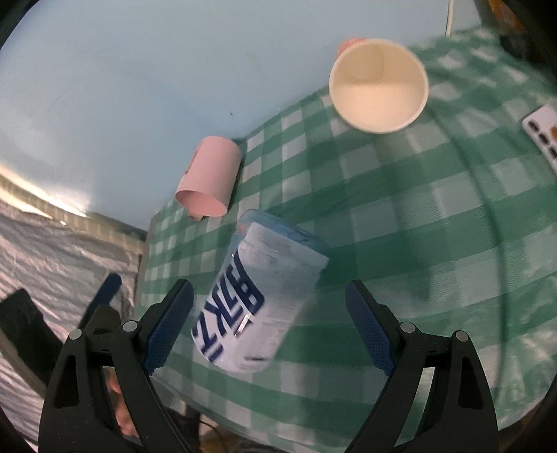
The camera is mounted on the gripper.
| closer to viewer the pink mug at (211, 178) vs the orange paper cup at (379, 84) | the orange paper cup |
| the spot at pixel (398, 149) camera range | 15.0 cm |
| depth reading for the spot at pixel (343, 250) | 15.8 cm |
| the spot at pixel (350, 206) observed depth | 16.7 cm |
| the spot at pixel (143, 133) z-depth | 31.5 cm |
